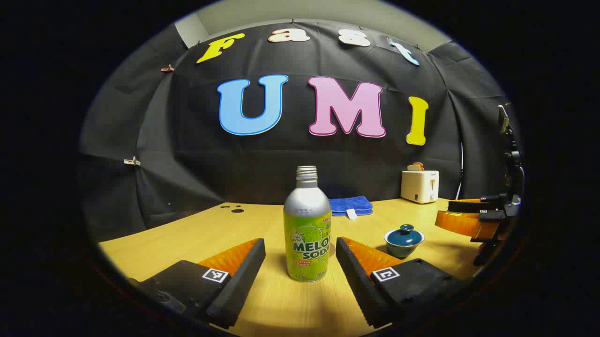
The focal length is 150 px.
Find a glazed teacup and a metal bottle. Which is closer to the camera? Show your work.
Glazed teacup: at (403, 241), depth ≈ 18.9 cm
Metal bottle: at (307, 224), depth ≈ 16.5 cm
Depths: 16.5 < 18.9
Closer: metal bottle
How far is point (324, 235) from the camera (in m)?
0.17
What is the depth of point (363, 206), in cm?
53.8
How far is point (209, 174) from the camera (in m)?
0.63
